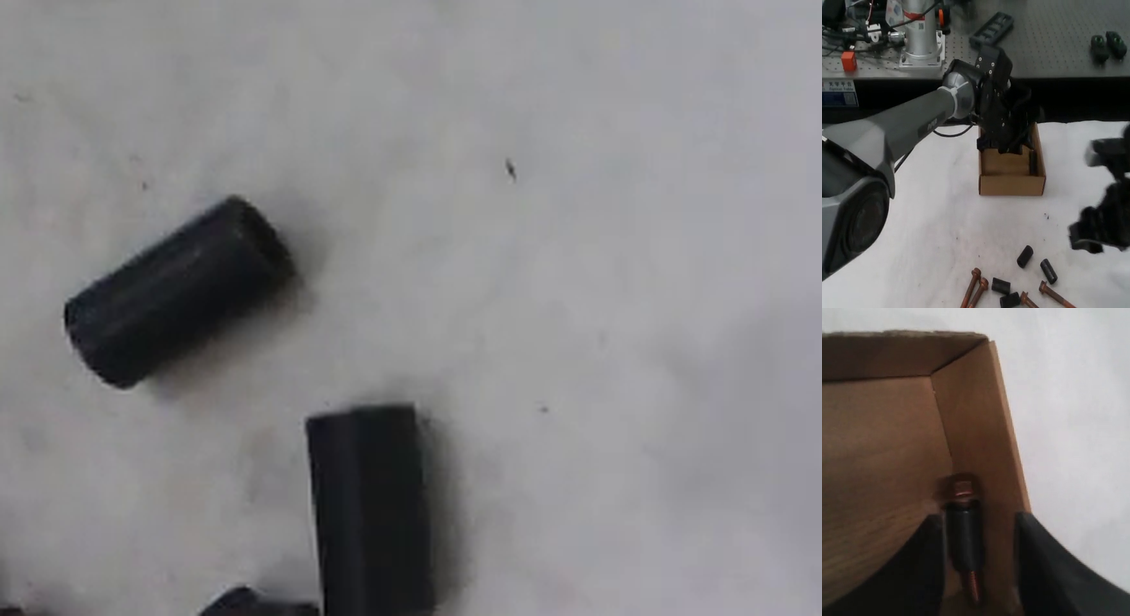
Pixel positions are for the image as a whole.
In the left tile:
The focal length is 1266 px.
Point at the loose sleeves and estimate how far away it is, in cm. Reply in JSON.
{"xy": [372, 517], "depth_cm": 19.2}
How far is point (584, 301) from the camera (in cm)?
20.2
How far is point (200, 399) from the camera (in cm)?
21.0
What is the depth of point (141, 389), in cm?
21.1
